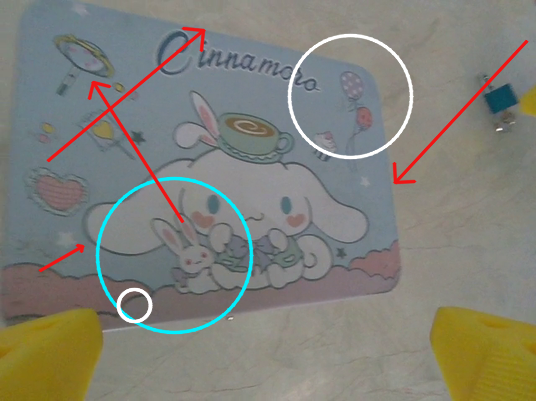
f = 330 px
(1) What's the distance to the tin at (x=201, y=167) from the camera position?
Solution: 13.9 centimeters.
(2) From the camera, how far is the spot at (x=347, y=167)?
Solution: 17.0 centimeters.
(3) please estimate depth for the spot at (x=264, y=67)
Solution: 16.0 centimeters.
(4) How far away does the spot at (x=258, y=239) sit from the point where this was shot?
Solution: 14.4 centimeters.
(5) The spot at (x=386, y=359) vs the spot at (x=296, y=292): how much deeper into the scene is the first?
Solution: 10.2 centimeters.
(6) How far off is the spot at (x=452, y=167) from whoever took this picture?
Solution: 32.2 centimeters.
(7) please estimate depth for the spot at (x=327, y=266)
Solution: 15.5 centimeters.
